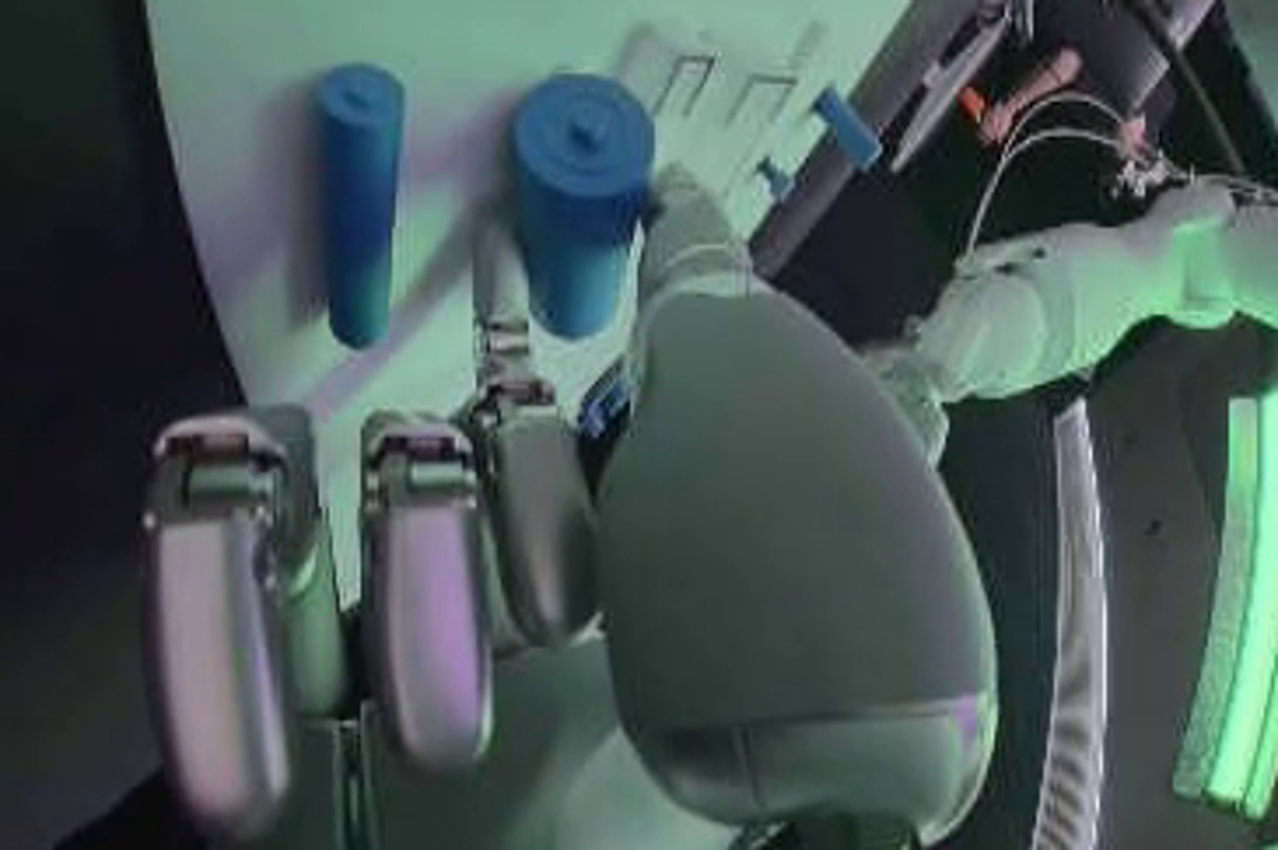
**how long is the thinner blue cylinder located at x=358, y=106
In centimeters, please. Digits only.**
4.9

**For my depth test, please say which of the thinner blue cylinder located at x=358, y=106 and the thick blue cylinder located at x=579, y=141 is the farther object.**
thick blue cylinder

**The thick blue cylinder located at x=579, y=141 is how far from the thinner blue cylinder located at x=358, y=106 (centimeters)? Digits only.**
5.5

